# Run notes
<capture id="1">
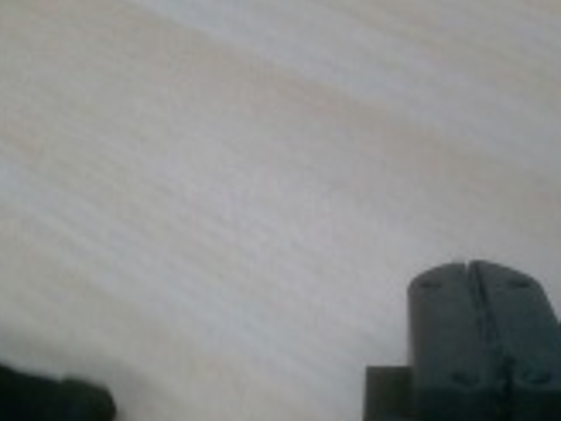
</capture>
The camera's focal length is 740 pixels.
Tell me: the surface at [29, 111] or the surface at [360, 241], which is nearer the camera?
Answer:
The surface at [360, 241]
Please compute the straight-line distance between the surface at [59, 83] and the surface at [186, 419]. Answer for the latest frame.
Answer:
About 8.2 cm
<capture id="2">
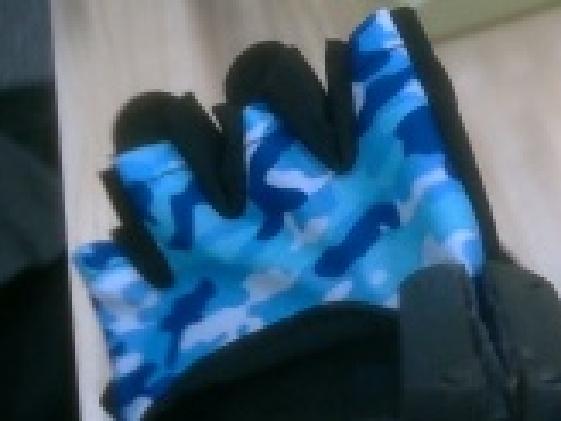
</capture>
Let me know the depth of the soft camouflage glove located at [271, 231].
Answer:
About 17.0 cm
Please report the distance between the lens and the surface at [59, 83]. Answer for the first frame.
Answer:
About 17.0 cm
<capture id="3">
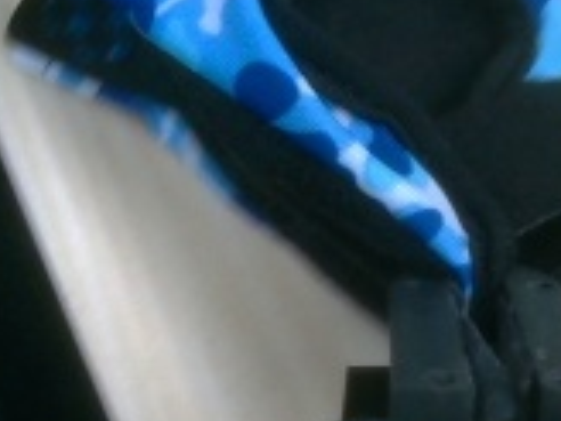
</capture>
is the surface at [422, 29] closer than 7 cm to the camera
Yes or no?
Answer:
No
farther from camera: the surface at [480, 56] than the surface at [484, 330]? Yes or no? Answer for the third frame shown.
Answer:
Yes
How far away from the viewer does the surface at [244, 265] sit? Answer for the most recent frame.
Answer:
About 14.3 cm
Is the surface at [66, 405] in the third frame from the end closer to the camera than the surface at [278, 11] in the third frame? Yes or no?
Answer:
No
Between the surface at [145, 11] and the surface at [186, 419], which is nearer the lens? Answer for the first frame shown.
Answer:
The surface at [186, 419]
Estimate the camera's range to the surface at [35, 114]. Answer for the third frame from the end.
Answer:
About 16.8 cm
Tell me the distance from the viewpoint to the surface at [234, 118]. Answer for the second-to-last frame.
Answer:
About 17.1 cm
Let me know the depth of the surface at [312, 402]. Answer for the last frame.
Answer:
About 13.6 cm
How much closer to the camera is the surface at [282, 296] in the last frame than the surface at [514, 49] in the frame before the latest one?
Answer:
6.2 cm
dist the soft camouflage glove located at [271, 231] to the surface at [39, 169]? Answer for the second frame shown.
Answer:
About 18.7 cm
